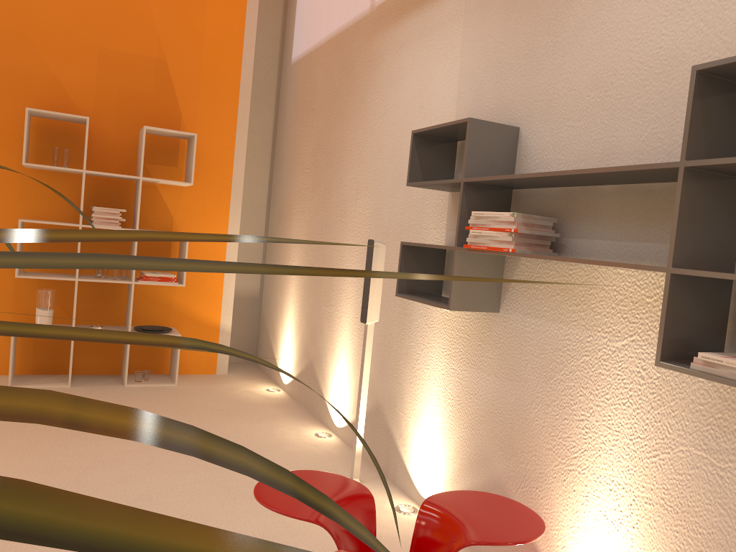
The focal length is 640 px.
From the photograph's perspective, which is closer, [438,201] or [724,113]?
[724,113]

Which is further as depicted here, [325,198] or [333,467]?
[325,198]

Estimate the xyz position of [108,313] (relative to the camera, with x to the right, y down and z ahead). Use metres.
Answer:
(-2.11, 0.30, 5.19)

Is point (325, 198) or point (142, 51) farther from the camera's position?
point (142, 51)

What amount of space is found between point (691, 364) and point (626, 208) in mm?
693

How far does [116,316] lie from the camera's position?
17.1ft

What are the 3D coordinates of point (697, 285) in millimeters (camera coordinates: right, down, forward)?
(889, 26, 1720)

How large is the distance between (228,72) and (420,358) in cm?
334

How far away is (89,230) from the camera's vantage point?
0.44 m

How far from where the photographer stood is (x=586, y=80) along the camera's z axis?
92.4 inches

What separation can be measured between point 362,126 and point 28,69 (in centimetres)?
266

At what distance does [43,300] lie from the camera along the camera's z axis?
185 inches

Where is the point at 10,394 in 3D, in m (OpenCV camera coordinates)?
(-0.15, 0.05, 0.27)

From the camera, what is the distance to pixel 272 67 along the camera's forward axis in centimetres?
606

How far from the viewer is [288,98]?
5.67 m

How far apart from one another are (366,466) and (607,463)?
183 cm

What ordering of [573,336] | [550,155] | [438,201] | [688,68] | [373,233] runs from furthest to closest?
[373,233], [438,201], [550,155], [573,336], [688,68]

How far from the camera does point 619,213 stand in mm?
2166

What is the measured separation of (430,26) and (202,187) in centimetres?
271

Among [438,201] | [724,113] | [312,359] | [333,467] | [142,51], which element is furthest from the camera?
[142,51]

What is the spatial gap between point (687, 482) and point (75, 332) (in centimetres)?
198

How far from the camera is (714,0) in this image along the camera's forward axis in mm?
1888

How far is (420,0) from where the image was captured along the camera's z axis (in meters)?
3.54
